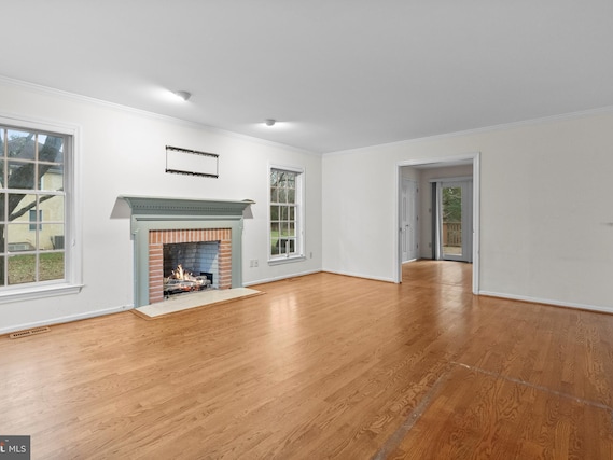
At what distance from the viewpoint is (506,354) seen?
2896 mm

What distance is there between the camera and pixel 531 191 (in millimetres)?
4597

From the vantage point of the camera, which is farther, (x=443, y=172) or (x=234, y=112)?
(x=443, y=172)

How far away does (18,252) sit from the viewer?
3.40 meters

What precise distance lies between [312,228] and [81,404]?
516 centimetres

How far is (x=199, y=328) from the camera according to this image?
11.5 feet

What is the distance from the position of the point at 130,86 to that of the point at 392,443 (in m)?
3.83

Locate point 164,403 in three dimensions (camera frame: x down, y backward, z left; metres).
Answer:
(1.09, -2.08, 0.90)

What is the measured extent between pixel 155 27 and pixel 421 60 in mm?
2144

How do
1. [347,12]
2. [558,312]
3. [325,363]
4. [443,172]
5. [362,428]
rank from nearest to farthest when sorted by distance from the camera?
[362,428]
[347,12]
[325,363]
[558,312]
[443,172]

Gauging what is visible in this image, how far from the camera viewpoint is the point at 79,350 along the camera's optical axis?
2.88 meters

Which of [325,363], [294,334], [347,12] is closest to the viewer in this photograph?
[347,12]

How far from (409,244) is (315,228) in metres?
3.36

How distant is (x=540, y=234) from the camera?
456 cm

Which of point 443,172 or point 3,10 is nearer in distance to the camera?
point 3,10

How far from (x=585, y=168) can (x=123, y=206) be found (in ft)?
19.0

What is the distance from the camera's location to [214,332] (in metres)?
3.38

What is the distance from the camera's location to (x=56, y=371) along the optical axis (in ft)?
8.17

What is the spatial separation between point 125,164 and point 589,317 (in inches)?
232

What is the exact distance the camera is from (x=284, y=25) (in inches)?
92.4

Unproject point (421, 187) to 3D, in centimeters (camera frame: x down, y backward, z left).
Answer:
(-118, -938, -322)

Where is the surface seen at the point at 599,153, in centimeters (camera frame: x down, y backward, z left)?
(-94, -416, -360)

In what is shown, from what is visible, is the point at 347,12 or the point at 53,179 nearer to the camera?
the point at 347,12
